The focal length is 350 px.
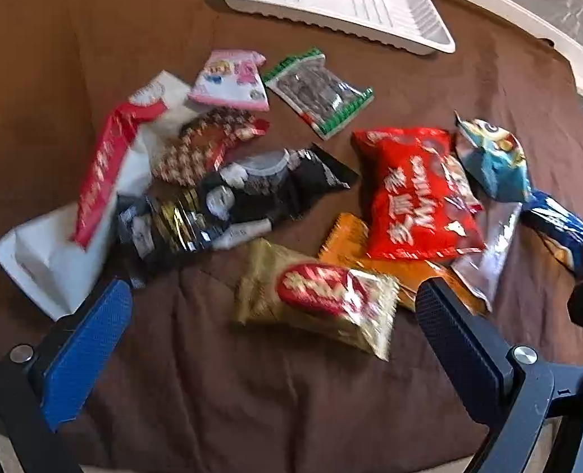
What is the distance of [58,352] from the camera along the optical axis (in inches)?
2.55

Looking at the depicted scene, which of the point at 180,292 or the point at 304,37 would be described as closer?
the point at 180,292

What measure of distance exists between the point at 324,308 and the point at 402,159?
10.3 centimetres

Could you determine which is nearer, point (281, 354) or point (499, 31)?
point (281, 354)

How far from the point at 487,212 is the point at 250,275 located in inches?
7.31

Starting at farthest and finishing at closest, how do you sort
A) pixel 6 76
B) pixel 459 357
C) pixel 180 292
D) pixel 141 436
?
pixel 6 76
pixel 180 292
pixel 141 436
pixel 459 357

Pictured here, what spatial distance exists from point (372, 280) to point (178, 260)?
104 mm

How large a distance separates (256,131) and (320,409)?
0.567 ft

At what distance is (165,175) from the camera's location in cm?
19.9

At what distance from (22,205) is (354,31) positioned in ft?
1.105

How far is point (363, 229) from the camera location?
216mm

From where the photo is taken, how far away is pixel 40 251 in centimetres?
13.0

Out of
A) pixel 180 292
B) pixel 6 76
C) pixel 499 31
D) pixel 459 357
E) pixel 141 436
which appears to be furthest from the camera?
pixel 499 31

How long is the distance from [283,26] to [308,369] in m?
0.301

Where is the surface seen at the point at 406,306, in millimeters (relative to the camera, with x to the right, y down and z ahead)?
(70, 44, 202)

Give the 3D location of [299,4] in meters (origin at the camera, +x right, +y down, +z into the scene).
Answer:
(0.010, -0.219, 0.278)

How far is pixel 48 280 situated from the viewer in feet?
0.432

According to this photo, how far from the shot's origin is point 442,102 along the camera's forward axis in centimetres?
30.3

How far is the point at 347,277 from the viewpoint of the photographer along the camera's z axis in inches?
7.25

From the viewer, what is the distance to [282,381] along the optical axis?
16.9 cm

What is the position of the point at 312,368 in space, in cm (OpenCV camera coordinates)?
(1.1, 7.1, 17.5)

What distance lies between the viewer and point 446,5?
41.8 cm

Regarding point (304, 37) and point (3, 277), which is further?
point (304, 37)
